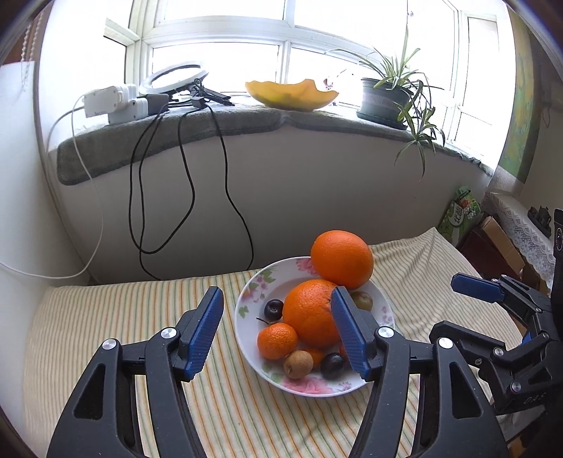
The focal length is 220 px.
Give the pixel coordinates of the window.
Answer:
(289,53)

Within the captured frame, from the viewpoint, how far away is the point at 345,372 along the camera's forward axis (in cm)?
17.4

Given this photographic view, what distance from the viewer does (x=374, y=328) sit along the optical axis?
0.252 feet

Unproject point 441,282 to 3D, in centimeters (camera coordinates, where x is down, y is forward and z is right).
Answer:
(8.6, 30.0, 29.6)

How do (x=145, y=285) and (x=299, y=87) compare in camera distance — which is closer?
(x=145, y=285)

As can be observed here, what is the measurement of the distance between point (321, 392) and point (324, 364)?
0.028 metres

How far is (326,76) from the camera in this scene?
94.7 centimetres

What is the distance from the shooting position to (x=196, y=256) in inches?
16.99

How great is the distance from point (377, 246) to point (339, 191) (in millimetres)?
157

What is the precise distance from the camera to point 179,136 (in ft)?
0.897

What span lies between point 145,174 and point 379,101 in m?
0.528

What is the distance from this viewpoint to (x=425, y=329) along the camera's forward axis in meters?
0.228

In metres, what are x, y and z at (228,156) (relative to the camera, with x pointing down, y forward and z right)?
(-0.128, 0.333, -0.081)

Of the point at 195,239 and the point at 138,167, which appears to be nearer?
the point at 138,167

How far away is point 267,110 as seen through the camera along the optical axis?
317 millimetres

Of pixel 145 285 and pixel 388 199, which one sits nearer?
pixel 145 285

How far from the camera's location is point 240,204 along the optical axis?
39.5 centimetres

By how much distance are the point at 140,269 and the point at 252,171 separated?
0.318m
